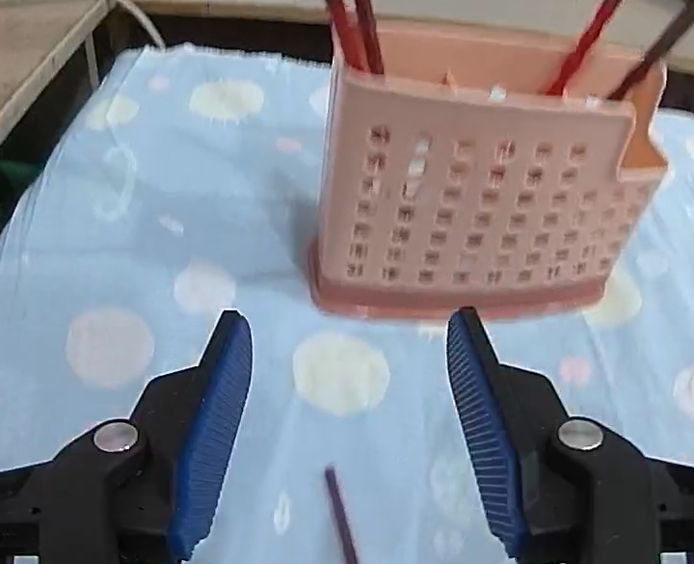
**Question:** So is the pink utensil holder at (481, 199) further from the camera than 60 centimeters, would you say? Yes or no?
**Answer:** No.

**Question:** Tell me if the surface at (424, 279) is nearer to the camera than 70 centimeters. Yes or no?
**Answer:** Yes.

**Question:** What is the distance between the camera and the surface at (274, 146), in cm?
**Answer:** 41.6 centimeters.

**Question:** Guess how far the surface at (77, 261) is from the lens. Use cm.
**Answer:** 32.7 centimeters.

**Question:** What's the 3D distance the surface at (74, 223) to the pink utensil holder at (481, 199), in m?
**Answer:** 0.247 meters.

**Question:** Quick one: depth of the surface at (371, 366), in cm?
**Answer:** 31.0 centimeters.

